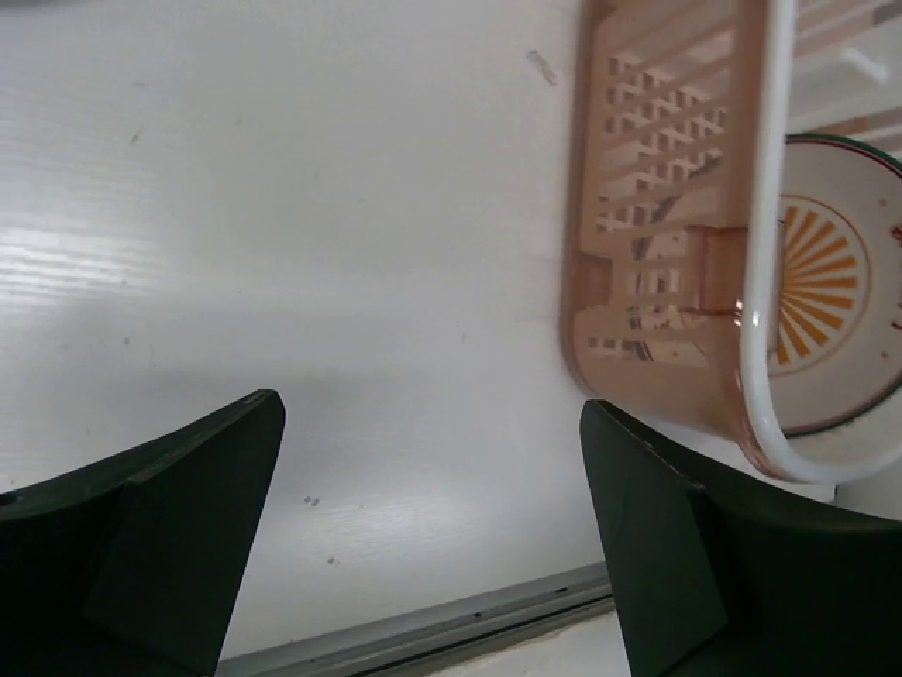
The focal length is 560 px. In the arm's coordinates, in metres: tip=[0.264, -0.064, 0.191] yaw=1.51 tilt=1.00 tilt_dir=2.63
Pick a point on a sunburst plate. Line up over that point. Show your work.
Sunburst plate: pixel (832, 302)
Going straight down, the gripper lands at: (253, 367)
Gap right in the picture ~ 0.310 m
Gap up in the picture ~ 0.039 m
Picture right, in the arm's axes = (cos(yaw), sin(yaw)) = (cos(1.51), sin(1.51)) = (0.061, 0.998)
Picture up, in the arm's axes = (-sin(yaw), cos(yaw)) = (-0.998, 0.061)
Move = gap right * picture right + gap up * picture up = 0.310 * (0.061, 0.998) + 0.039 * (-0.998, 0.061) = (-0.020, 0.312) m
Target = tip + move = (0.264, -0.064) + (-0.020, 0.312) = (0.244, 0.248) m
Distance to move = sqrt((-0.020)**2 + 0.312**2) = 0.313 m
Lined up before moving (within 0.02 m)? 0.313 >= 0.02, so no
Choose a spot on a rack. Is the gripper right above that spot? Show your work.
Rack: pixel (663, 240)
Going straight down, the gripper lands at: (253, 367)
Gap right in the picture ~ 0.208 m
Gap up in the picture ~ 0.074 m
Picture right, in the arm's axes = (cos(yaw), sin(yaw)) = (cos(1.51), sin(1.51)) = (0.061, 0.998)
Picture up, in the arm's axes = (-sin(yaw), cos(yaw)) = (-0.998, 0.061)
Move = gap right * picture right + gap up * picture up = 0.208 * (0.061, 0.998) + 0.074 * (-0.998, 0.061) = (-0.061, 0.212) m
Target = tip + move = (0.264, -0.064) + (-0.061, 0.212) = (0.203, 0.148) m
Distance to move = sqrt((-0.061)**2 + 0.212**2) = 0.221 m
Lined up (within 0.02 m)? 0.221 >= 0.02, so no
